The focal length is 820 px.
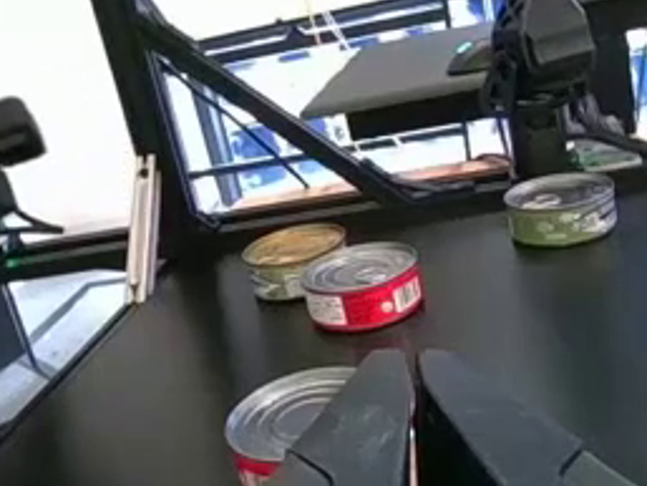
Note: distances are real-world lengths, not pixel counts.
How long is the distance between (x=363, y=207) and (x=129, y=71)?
0.254 meters

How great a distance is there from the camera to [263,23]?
2.612 metres

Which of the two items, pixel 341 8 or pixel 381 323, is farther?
pixel 341 8

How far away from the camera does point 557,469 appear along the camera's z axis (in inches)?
2.81

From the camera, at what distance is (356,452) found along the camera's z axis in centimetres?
7.5

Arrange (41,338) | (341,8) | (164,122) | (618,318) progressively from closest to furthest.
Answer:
1. (618,318)
2. (41,338)
3. (164,122)
4. (341,8)

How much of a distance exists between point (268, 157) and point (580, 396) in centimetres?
49.6

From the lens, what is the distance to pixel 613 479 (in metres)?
0.069

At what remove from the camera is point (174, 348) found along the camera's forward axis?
0.603 m

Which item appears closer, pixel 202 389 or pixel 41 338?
pixel 202 389

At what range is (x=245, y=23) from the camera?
2627mm

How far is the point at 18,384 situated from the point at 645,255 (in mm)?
457

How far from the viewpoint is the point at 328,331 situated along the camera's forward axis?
1.889 ft

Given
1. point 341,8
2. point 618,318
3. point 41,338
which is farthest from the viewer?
point 341,8

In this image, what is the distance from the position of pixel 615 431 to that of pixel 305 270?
293mm

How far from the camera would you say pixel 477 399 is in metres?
0.088

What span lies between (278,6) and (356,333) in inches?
85.85

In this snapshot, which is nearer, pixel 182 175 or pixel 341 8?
pixel 182 175

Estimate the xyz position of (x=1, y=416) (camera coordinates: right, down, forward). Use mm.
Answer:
(-211, 114, 543)

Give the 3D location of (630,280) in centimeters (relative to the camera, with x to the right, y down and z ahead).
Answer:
(20.6, 2.5, 54.6)

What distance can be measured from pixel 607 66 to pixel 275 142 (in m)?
0.417

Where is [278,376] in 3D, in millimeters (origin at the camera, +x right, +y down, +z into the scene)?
(-29, 85, 528)

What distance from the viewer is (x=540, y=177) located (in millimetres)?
681
